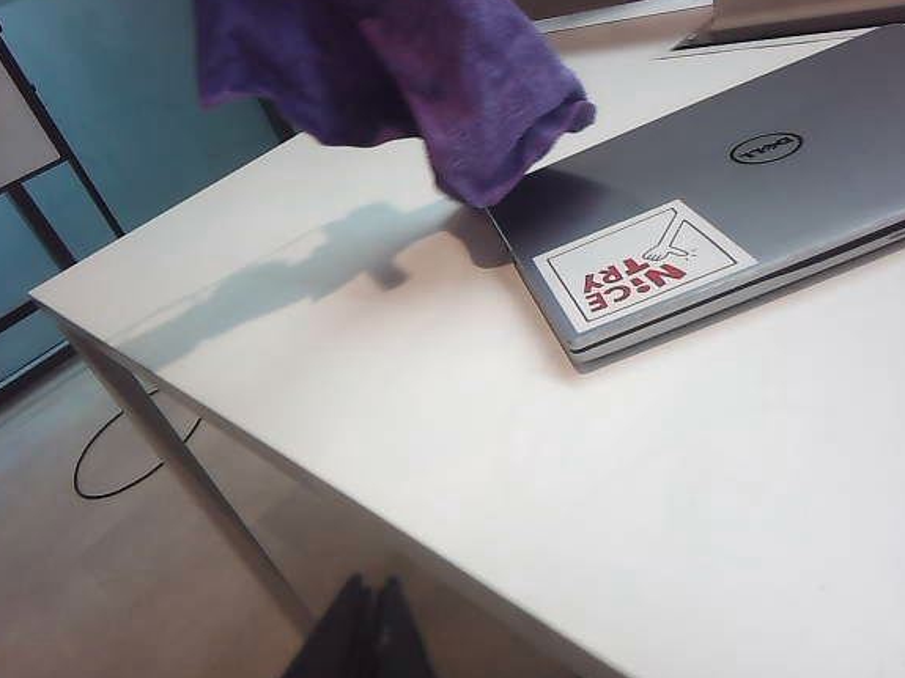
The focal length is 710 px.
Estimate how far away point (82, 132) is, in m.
2.518
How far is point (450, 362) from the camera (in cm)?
40.2
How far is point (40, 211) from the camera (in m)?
2.432
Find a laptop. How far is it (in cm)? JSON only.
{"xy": [803, 169], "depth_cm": 40.0}
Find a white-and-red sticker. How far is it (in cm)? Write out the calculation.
Position in the image: (663, 252)
Endpoints: (556, 296), (718, 231)
Span in the image = sqrt((718 - 556)^2 + (296 - 231)^2) = 175 px
Real span ≈ 9.1 cm
Depth = focal length * real span / span in the image = 710 * 9.1 / 175 = 36.9 cm
